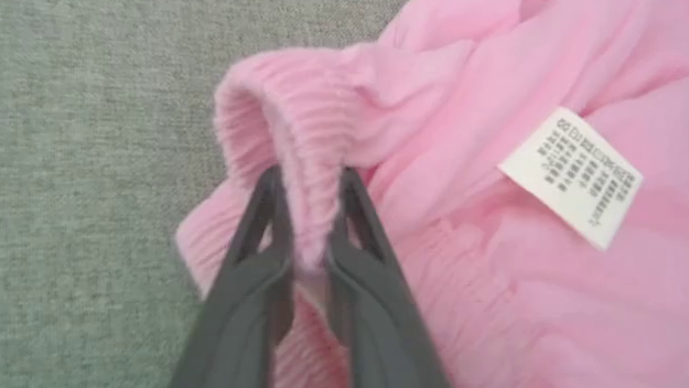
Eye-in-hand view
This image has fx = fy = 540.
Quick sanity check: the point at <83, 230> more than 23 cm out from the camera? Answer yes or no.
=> no
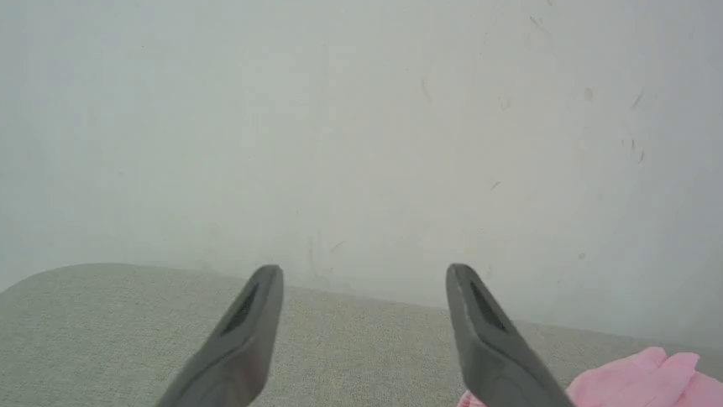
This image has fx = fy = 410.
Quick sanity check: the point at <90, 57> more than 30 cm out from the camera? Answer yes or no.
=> yes
